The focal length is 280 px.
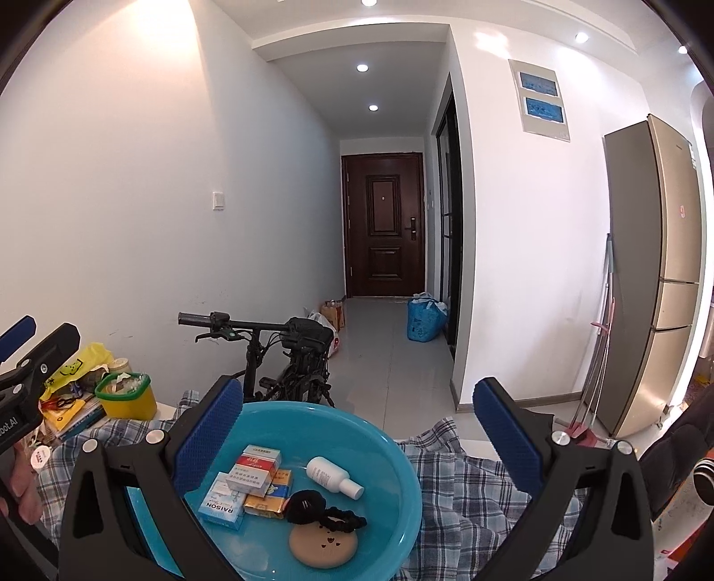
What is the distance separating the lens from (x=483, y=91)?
1.04 m

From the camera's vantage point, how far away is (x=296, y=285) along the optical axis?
7.534 feet

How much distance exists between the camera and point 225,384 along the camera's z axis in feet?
0.31

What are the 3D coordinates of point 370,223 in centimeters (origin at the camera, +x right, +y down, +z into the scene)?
(22.2, -111.1, 395.0)

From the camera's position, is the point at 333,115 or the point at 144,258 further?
the point at 333,115

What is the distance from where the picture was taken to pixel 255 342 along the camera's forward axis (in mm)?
793

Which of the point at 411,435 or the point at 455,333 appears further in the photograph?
the point at 455,333

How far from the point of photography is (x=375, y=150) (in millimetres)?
3656

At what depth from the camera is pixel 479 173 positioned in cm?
118.1

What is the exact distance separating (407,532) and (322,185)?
10.438 feet

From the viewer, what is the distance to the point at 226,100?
106.5cm

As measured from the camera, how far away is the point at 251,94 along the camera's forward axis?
1.27 metres

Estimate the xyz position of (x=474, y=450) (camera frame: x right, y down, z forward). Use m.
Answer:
(0.202, 0.257, 0.383)

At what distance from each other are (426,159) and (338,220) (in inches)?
59.71

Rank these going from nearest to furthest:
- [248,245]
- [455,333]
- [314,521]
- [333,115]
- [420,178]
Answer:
[314,521] < [248,245] < [455,333] < [333,115] < [420,178]

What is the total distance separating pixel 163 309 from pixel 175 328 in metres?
0.11

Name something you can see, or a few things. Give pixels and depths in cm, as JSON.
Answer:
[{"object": "blue checked cloth", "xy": [472, 482], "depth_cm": 30.7}, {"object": "yellow carton", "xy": [271, 494], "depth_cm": 29.5}, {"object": "small white bottle", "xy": [332, 475], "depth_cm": 32.3}, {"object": "blue plastic basin", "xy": [392, 451], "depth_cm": 30.1}, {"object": "blue carton marked RAISON", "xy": [222, 503], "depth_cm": 25.9}, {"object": "red-and-white carton", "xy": [254, 469], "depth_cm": 31.3}]

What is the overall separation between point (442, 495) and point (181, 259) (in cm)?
117.2
